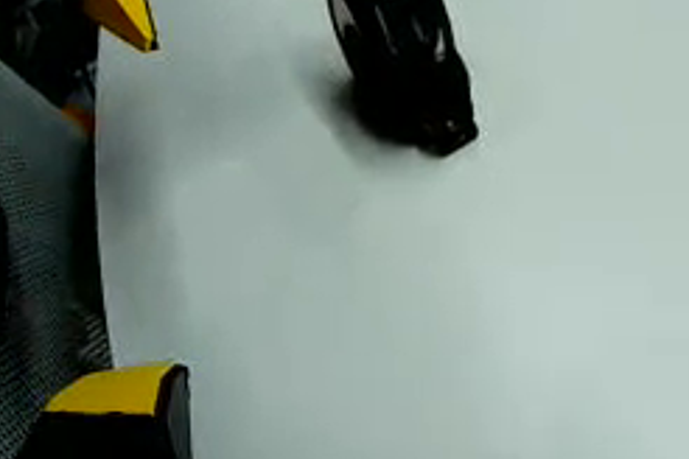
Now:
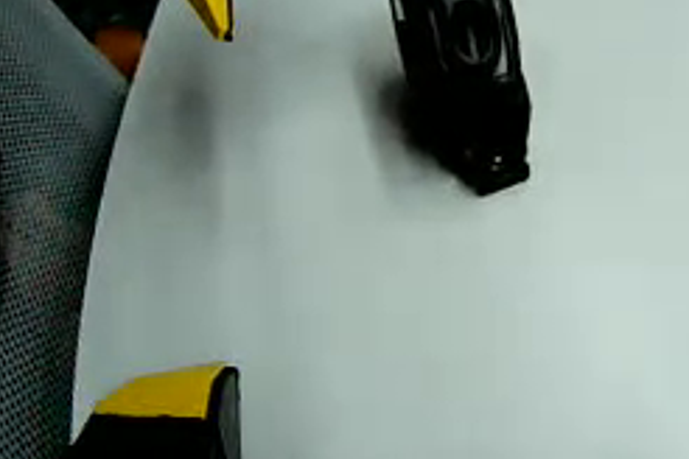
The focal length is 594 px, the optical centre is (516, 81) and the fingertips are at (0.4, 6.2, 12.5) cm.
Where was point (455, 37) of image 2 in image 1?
[402, 25]
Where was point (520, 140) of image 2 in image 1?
[466, 104]
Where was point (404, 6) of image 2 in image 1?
[350, 10]
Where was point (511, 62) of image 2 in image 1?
[447, 43]
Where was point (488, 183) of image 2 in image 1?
[445, 145]
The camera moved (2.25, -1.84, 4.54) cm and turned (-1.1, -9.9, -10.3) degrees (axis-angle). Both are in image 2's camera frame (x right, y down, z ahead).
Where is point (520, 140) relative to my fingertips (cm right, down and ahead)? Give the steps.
In image 1: (466, 104)
Lens distortion: small
With the camera's turn undone = (466, 104) rotated by (1.1, 9.9, 10.3) degrees = (566, 93)
Disparity in y = 93 - 140 = -47 px
Pixels from centre = 93 - 81 = 12 px
Depth = (focal length · move down - pixels from centre · move ahead) / disparity = (594 · (-1.84) - 12 · 4.54) / (-47) = (-1092.96 - 54.48) / (-47) = -1147.44 / (-47) = 24.4 cm
Right of the camera = (x - centre x) · depth / focal length = (520 - 516) · 24.4 / 594 = 0.2 cm
Down from the camera = (y - centre y) · depth / focal length = (140 - 81) · 24.4 / 594 = 2.4 cm
From the fingertips = (right, down, depth) - fingertips = (0.2, 2.4, 24.4) - (0.4, 6.2, 12.5) = (-0.2, -3.8, 11.9) cm
Is that point where the fingertips would close? no
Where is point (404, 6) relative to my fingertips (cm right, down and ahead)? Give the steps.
In image 1: (350, 10)
Lens distortion: small
With the camera's turn undone = (350, 10) rotated by (1.1, 9.9, 10.3) degrees = (471, -18)
Disparity in x = 471 - 404 = 67 px
Pixels from centre = 471 - 516 = -45 px
Depth = (focal length · move right - pixels from centre · move ahead) / disparity = (594 · 2.25 - (-45) · 4.54) / 67 = (1336.5 - (-204.3)) / 67 = 1540.8 / 67 = 23.0 cm
Right of the camera = (x - centre x) · depth / focal length = (404 - 516) · 23.0 / 594 = -4.3 cm
Down from the camera = (y - centre y) · depth / focal length = (6 - 81) · 23.0 / 594 = -2.9 cm
From the fingertips = (right, down, depth) - fingertips = (-4.3, -2.9, 23.0) - (0.4, 6.2, 12.5) = (-4.7, -9.1, 10.5) cm
Is that point where the fingertips would close? no
